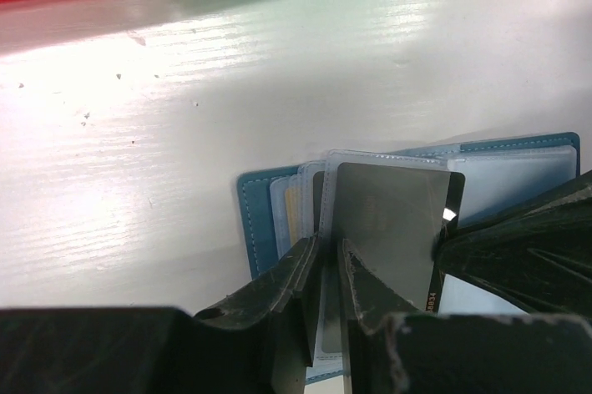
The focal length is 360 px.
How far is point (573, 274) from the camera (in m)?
0.131
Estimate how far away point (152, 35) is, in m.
0.121
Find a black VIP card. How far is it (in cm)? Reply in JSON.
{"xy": [398, 202], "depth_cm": 15.4}
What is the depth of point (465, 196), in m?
0.163
